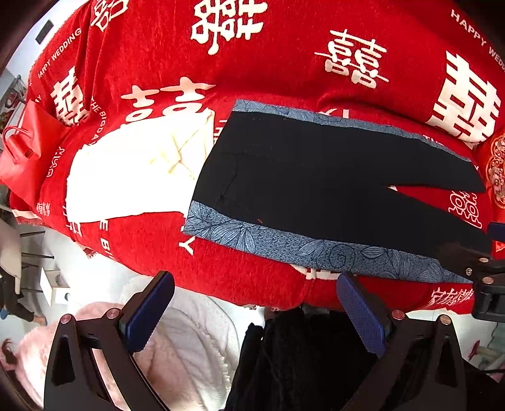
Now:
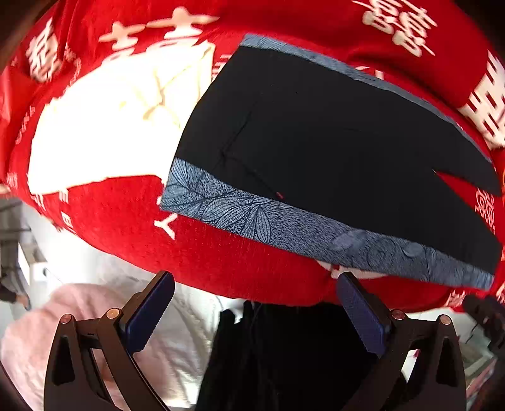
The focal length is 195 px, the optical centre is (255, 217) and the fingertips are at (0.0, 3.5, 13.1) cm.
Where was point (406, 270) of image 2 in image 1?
[370, 269]
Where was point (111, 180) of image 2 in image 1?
[146, 214]
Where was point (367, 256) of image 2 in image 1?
[329, 259]
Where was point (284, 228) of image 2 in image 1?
[263, 242]
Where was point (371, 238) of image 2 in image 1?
[329, 244]
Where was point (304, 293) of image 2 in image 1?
[286, 293]
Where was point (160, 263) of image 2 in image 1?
[181, 274]
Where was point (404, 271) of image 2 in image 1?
[367, 270]
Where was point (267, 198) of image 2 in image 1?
[251, 223]
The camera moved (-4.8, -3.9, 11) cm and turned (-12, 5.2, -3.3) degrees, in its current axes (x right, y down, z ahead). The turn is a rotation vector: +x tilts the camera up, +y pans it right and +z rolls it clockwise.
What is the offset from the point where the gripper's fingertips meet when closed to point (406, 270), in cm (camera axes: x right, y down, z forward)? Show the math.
In image 1: (370, 269)
Lens distortion: too large to triangulate
Estimated depth: about 21.0 cm
Right of the camera: about 21.8 cm
Down from the camera: about 7.6 cm
From the fingertips = (right, down, depth) - fingertips = (21.8, 7.6, 21.0) - (0.0, 3.5, 13.1) = (21.8, 4.1, 7.9) cm
Between the fingers? no
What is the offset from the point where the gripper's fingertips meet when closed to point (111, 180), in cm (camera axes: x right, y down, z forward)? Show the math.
In image 1: (146, 214)
Lens distortion: too large to triangulate
Estimated depth: about 23.5 cm
Right of the camera: about -22.0 cm
Down from the camera: about -5.6 cm
From the fingertips = (right, down, depth) - fingertips = (-22.0, -5.6, 23.5) - (0.0, 3.5, 13.1) = (-22.0, -9.1, 10.4) cm
Between the fingers? no
